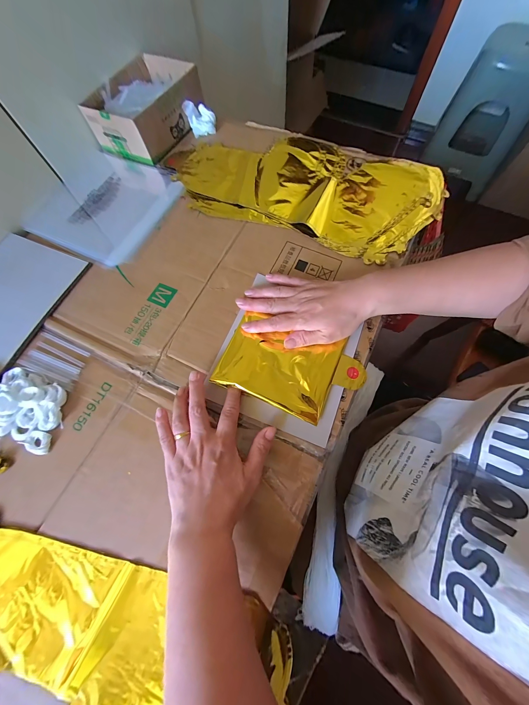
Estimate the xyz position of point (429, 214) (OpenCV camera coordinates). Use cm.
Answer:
(26.9, -22.5, 42.0)

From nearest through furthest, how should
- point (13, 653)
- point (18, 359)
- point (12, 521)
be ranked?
point (13, 653)
point (12, 521)
point (18, 359)

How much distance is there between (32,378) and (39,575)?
0.217 m

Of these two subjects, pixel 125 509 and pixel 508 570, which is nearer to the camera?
pixel 508 570

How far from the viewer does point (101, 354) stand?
345mm

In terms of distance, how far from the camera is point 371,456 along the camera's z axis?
13.97 inches

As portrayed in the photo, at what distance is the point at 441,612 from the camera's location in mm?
166

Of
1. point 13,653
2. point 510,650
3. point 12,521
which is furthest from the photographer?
point 12,521

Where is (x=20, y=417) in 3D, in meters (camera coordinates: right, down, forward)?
(-0.295, 0.078, 0.311)

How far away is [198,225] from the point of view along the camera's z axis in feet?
1.366

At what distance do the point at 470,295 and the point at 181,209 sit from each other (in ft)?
1.425

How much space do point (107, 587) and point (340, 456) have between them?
35.1cm

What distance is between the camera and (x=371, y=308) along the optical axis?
307mm

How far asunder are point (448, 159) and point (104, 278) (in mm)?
1996

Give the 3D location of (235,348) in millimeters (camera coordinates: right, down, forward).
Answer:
(-38, -6, 337)

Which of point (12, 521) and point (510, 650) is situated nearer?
point (510, 650)

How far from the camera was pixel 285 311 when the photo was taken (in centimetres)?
33.5

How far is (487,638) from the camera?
141 mm

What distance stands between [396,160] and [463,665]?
24.32 inches

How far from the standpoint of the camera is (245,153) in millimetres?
468

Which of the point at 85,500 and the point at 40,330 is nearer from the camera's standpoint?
the point at 85,500

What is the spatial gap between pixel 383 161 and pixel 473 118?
159.0cm

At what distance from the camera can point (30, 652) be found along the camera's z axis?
0.235 metres
